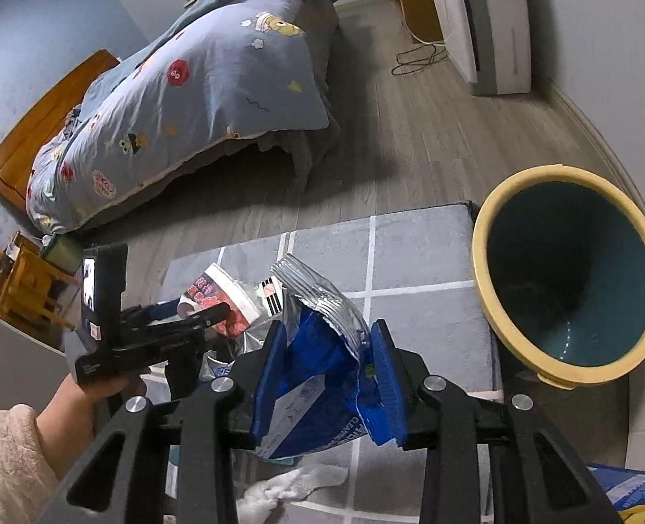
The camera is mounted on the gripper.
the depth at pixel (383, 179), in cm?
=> The camera is 72.1cm from pixel (383, 179).
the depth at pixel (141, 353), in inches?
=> I'd estimate 7.7in.
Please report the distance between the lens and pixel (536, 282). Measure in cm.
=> Close to 40.7cm.
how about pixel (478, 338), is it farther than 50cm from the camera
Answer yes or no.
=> no
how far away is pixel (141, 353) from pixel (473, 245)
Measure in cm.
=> Around 31.8cm, point to point.
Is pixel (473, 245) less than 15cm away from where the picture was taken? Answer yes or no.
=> no
